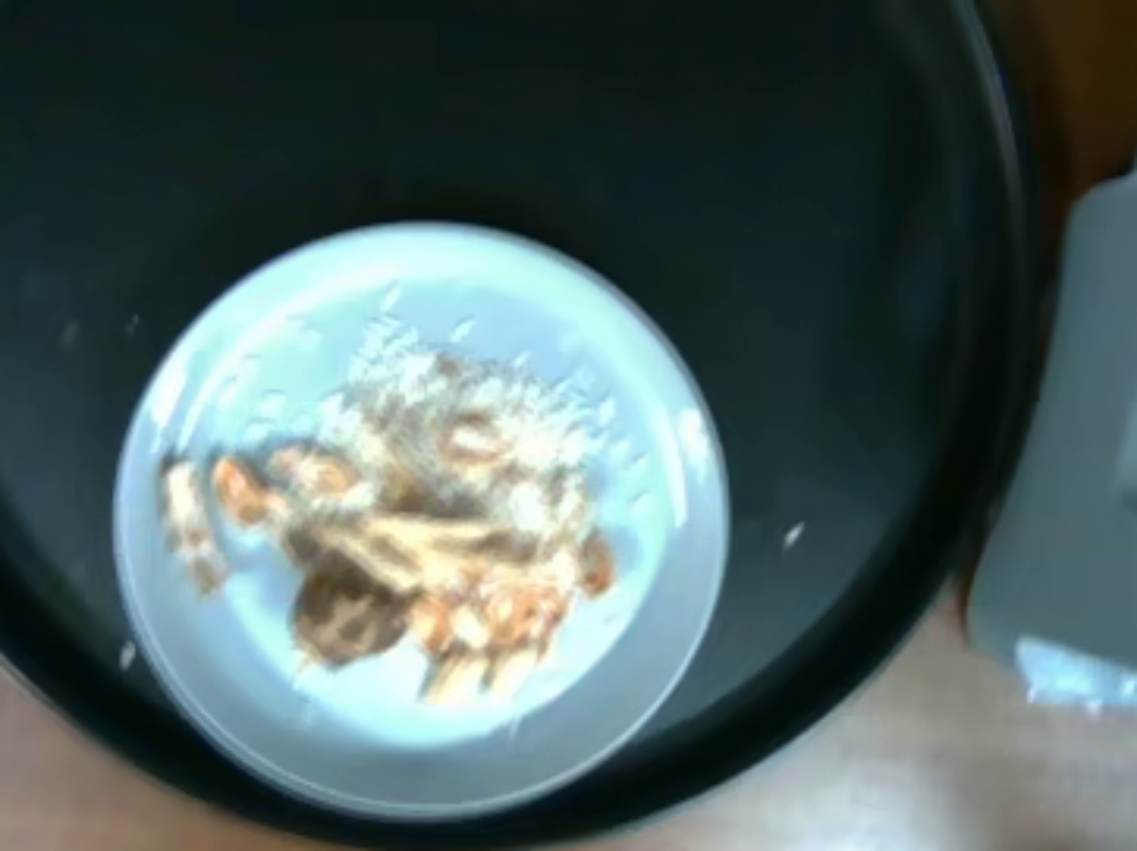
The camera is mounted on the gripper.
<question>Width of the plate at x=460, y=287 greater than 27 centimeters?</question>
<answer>No.</answer>
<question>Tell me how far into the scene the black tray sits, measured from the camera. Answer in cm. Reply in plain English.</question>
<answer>Approximately 29.2 centimeters.</answer>
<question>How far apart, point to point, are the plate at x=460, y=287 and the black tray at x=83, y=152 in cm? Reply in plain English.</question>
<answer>Best guess: 11.3 centimeters.</answer>
